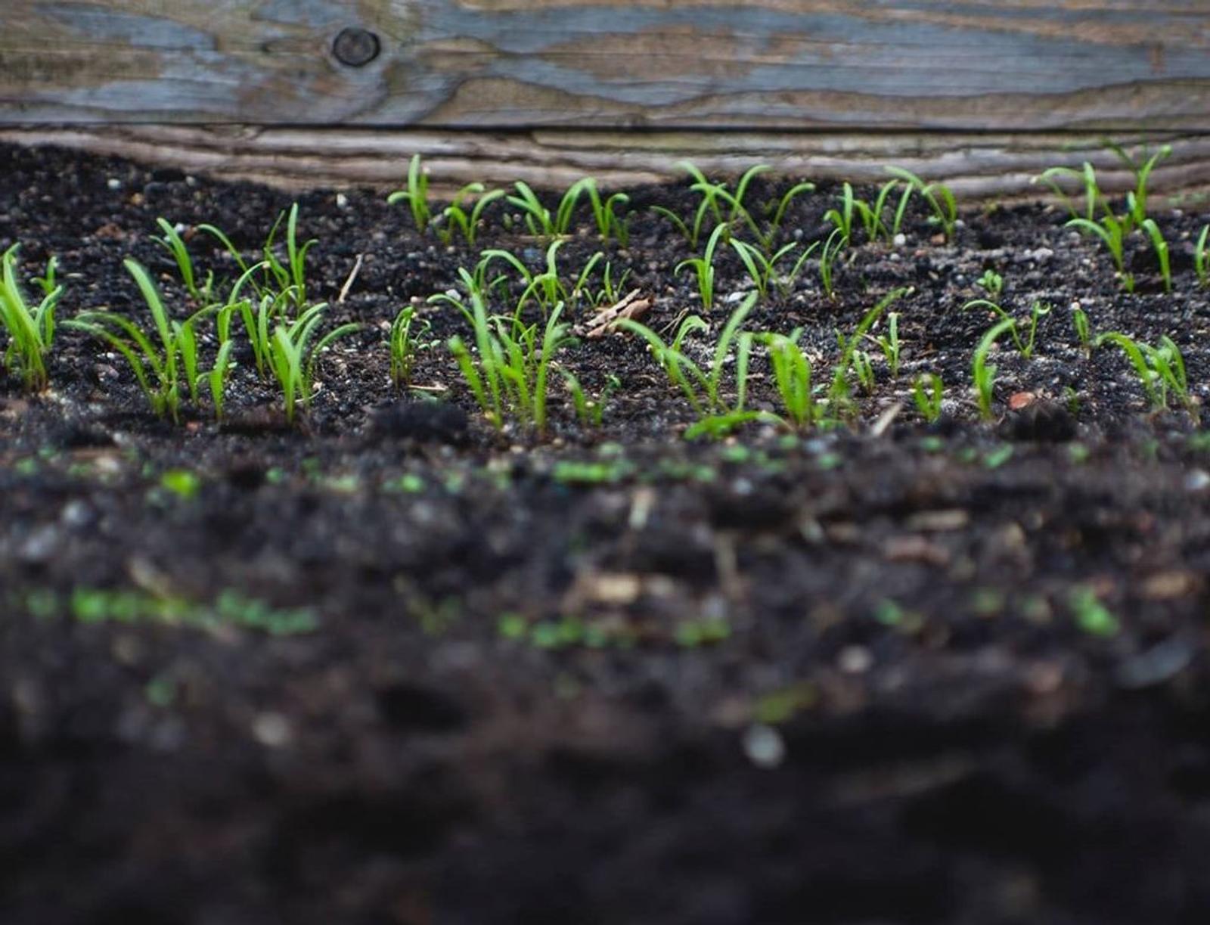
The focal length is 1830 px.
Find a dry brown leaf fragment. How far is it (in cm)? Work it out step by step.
Position in the image: (614, 315)
Opposite edges: (576, 336), (649, 298)
Size in the image = sqrt((649 - 576)^2 + (336 - 298)^2) = 82 px
Physical size: about 2.9 cm
Depth = focal length * physical size / size in the image = 1830 * 2.9 / 82 = 64.7 cm
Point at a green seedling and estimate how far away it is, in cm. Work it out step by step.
Position in the image: (144, 349)
Opposite edges: (124, 262), (193, 402)
Size in the image = sqrt((193 - 124)^2 + (402 - 262)^2) = 156 px
Physical size: about 4.8 cm
Depth = focal length * physical size / size in the image = 1830 * 4.8 / 156 = 56.3 cm
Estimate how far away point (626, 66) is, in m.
0.738
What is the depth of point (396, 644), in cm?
39.9
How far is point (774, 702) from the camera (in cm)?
38.6
